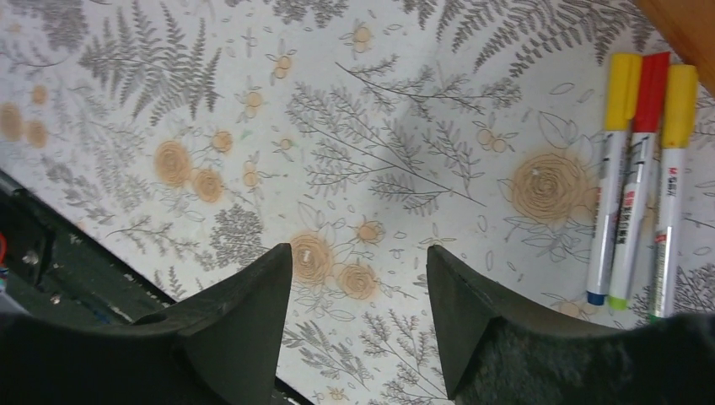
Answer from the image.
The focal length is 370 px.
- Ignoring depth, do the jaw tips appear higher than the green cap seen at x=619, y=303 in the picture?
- Yes.
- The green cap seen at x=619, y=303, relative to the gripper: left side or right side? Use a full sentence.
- For alignment with the green cap seen at x=619, y=303, the direction of travel is right.
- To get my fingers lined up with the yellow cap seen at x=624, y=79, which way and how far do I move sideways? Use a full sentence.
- Taken left-right from the claw, the yellow cap seen at x=624, y=79 is located 0.140 m right.
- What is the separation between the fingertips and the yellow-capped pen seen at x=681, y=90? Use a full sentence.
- The separation between the fingertips and the yellow-capped pen seen at x=681, y=90 measures 0.183 m.
